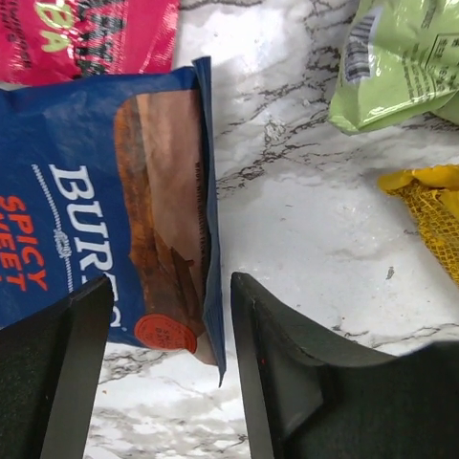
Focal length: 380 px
1. Tell me the sideways distance I'd have to cover to line up with the green packet near (416,57). No need to be exact. Write numbers in words.
right by three inches
2. After going 0.5 inches forward, am I still short of the green packet near (416,57)? (Y/N)
Y
